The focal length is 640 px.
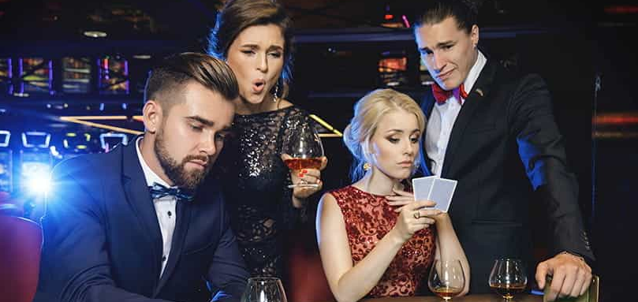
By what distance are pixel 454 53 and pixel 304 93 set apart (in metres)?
8.91

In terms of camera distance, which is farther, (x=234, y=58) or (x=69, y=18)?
(x=69, y=18)

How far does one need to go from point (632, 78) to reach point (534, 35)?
3.24 m

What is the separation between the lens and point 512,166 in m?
2.51

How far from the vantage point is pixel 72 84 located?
574 inches

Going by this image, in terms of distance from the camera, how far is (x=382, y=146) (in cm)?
244

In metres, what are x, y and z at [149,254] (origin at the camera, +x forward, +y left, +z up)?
(1.96, 0.52, -0.32)

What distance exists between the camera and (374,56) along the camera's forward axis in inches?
486

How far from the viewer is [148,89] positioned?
2.03 meters

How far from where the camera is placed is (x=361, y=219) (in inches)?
97.3

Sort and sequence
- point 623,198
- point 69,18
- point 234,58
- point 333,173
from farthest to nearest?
point 333,173 > point 69,18 > point 623,198 > point 234,58

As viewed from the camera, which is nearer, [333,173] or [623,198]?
[623,198]

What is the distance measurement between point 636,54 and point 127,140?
13896 mm

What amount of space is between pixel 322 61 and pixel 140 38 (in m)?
4.87

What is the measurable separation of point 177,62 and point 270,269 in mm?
922

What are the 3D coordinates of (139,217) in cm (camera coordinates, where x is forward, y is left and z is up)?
(194, 54, -20)

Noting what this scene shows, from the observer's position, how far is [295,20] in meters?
12.8

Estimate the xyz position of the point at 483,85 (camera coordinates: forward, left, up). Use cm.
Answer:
(252, -65, 26)

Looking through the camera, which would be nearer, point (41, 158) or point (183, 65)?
point (183, 65)

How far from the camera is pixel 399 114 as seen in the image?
95.6 inches

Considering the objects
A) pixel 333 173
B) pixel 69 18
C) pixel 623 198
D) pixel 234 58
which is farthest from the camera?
pixel 333 173

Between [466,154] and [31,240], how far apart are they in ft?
5.55

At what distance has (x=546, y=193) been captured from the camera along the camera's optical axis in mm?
2166
